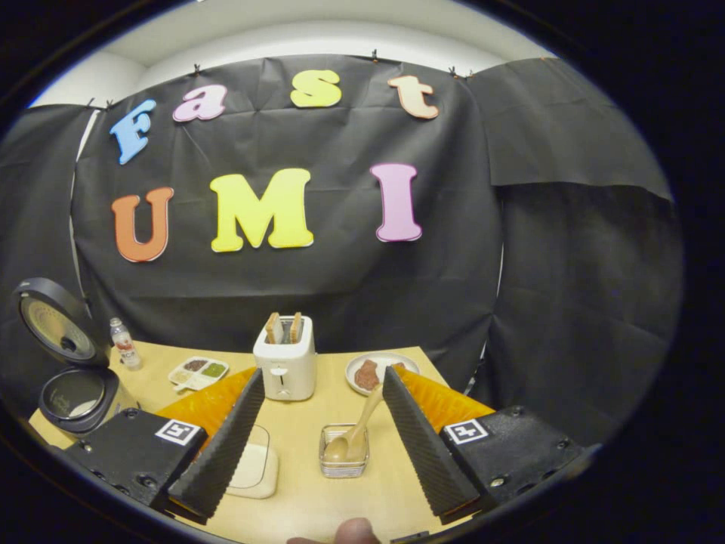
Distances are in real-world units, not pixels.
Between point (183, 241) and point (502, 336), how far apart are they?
52.50 inches

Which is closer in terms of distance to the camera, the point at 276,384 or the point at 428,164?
the point at 276,384

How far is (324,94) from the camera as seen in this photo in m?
0.729

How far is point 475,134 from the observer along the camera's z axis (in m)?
0.836

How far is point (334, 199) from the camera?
0.806 meters

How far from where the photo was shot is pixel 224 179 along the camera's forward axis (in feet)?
2.291

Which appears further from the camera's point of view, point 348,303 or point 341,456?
point 348,303

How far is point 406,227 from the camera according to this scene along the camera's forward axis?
860 millimetres

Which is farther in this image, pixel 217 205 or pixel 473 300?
pixel 473 300

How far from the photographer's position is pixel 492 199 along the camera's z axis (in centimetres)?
88.4

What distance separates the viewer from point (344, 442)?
29.9 cm

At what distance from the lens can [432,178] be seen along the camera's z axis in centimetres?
84.4

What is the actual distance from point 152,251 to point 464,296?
1248 millimetres

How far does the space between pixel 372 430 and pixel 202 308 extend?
0.720m

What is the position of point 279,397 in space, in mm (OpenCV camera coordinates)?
(-181, 331, 467)

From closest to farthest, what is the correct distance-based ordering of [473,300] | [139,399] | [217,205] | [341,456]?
[341,456] → [139,399] → [217,205] → [473,300]

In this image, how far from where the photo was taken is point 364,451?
28.5 cm

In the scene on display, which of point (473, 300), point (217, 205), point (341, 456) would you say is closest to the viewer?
point (341, 456)

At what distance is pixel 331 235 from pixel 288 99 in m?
0.671

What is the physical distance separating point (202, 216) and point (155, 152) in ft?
1.379

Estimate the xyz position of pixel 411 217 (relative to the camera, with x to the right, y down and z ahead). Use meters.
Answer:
(0.185, -0.222, 0.859)

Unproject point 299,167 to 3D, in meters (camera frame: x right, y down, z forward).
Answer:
(-0.209, -0.423, 0.765)

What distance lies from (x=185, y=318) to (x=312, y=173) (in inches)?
30.25
